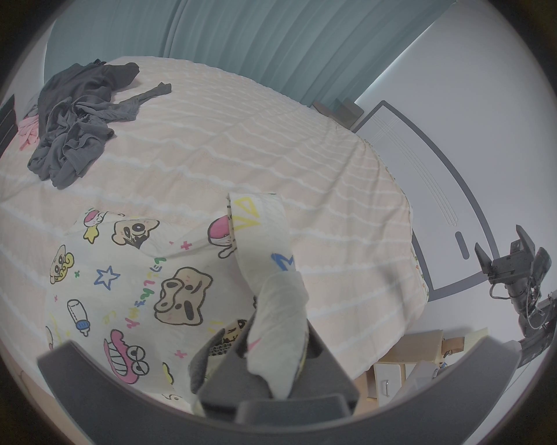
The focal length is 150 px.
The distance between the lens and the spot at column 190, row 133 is 28.8 cm.
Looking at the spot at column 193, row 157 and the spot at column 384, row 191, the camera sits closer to the spot at column 193, row 157.
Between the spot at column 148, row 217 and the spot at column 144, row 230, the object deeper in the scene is the spot at column 148, row 217.
